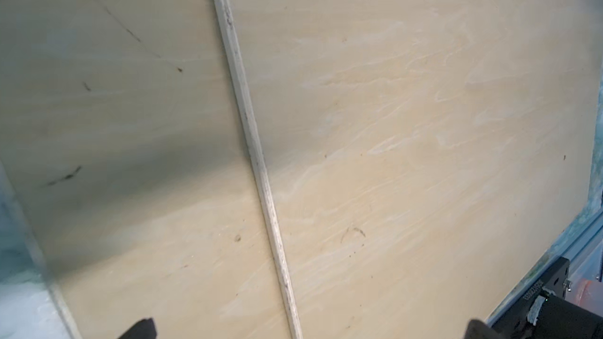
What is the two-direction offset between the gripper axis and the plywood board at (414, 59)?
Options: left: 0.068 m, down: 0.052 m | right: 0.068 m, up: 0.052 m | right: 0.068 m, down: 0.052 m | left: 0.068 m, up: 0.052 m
right: 0.068 m, up: 0.052 m
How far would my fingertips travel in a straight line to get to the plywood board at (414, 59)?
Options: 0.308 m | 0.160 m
0.160 m
